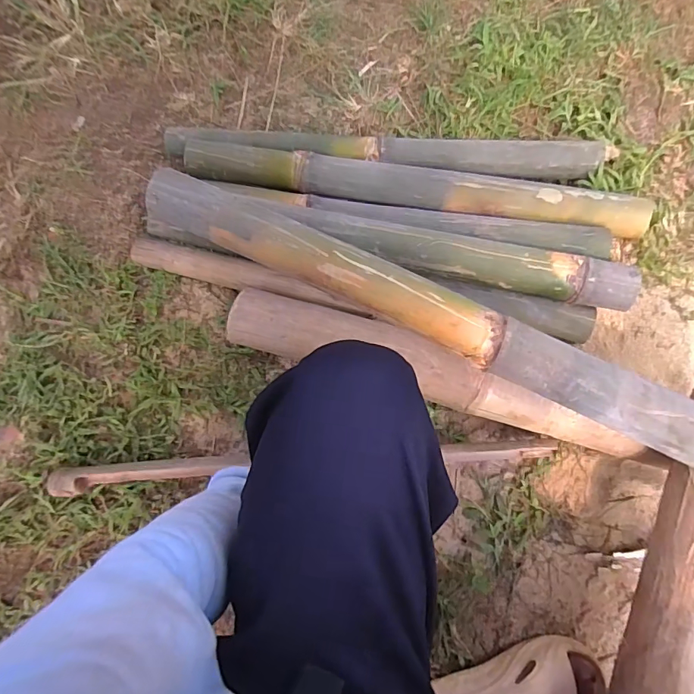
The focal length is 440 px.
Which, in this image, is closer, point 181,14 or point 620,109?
point 620,109

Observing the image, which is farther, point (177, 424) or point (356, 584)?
point (177, 424)

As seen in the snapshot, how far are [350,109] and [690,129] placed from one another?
21.28 inches

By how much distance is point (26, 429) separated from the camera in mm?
734

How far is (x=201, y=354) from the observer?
0.717 metres

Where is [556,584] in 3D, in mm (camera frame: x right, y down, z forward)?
(284, 322, 602)

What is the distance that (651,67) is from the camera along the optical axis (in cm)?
71.6

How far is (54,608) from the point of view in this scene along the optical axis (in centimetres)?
25.9

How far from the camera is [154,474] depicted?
2.252 ft

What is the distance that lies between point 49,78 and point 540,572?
1129 millimetres

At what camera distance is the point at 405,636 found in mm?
363

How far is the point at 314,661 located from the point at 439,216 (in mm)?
557

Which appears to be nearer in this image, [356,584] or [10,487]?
[356,584]

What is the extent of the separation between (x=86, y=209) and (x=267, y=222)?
0.447m

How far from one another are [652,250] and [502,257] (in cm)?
25.2

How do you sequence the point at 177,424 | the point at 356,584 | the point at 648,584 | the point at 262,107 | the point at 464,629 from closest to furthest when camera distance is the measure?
1. the point at 356,584
2. the point at 648,584
3. the point at 464,629
4. the point at 177,424
5. the point at 262,107

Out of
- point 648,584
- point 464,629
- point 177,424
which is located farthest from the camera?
point 177,424

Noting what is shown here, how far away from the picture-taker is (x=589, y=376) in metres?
0.467

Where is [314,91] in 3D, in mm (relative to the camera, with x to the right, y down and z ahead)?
(-57, -443, 771)

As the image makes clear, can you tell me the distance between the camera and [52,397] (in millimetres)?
735

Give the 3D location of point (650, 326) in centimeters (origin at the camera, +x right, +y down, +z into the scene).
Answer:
(44.1, -3.0, 64.7)

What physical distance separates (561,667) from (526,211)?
59.8 cm

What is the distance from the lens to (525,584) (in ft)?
1.990
